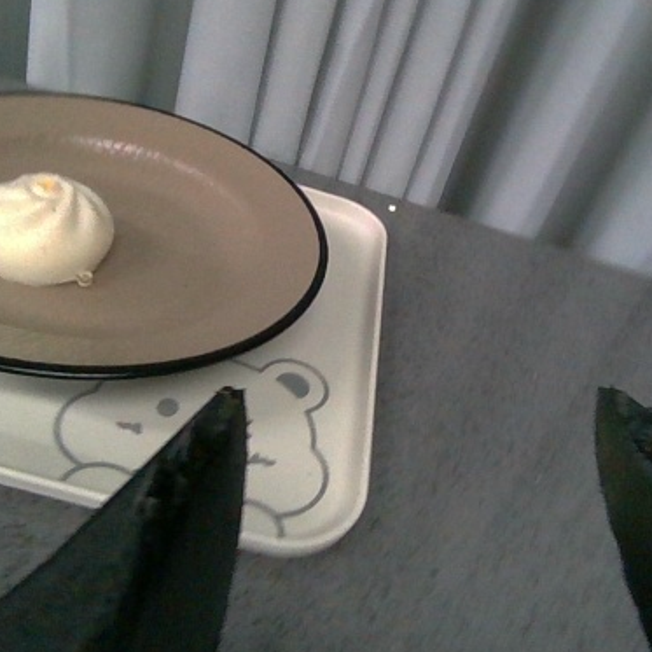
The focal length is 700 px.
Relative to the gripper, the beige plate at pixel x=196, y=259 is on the left.
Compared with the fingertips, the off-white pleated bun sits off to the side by 0.141 metres to the left.
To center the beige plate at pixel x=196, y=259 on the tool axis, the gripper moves 0.092 metres to the left and 0.118 metres down.
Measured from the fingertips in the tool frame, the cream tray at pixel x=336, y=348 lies 0.018 metres to the left, 0.157 metres down and 0.215 metres forward.
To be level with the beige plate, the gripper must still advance 0.240 metres.
